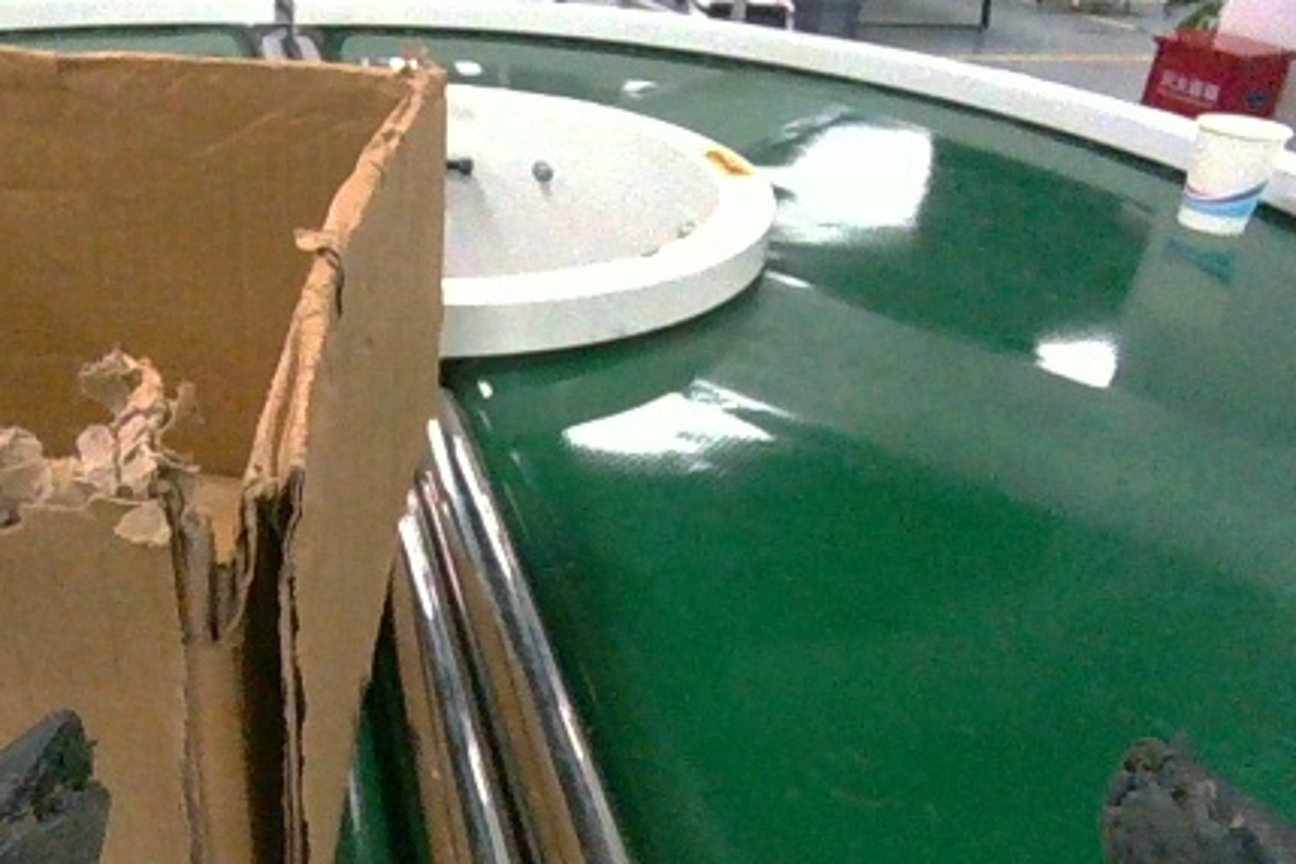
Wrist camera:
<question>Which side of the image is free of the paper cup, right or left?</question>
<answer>left</answer>
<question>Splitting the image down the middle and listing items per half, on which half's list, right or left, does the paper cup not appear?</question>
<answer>left</answer>
